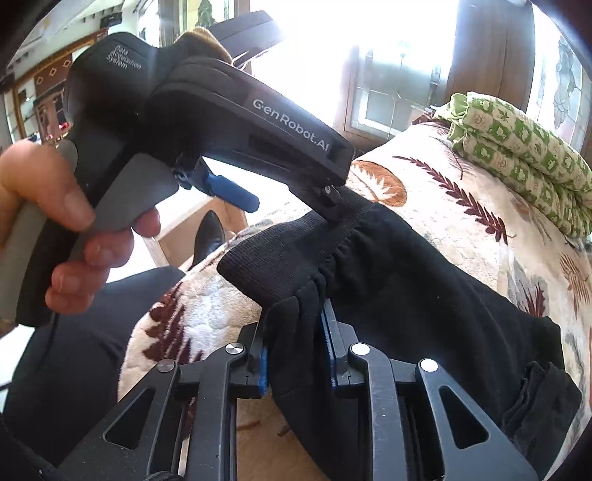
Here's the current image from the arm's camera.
### How far is the pants located at x=425, y=288 to the point at x=245, y=149?
13.2 cm

### Along the viewing direction, how far away is the pants located at x=425, y=288?
12.8 cm

### How far is the point at x=382, y=201 away from the point at x=363, y=106?
119.1 cm

### I want to know how far the point at x=245, y=149 is from the camera.
8.5 cm

### The point at x=363, y=106 further away than the point at x=224, y=205?
yes

### Camera distance of the point at x=382, y=201?
23.8 cm

### The point at x=239, y=201 is how far from the camera?
19.0 cm

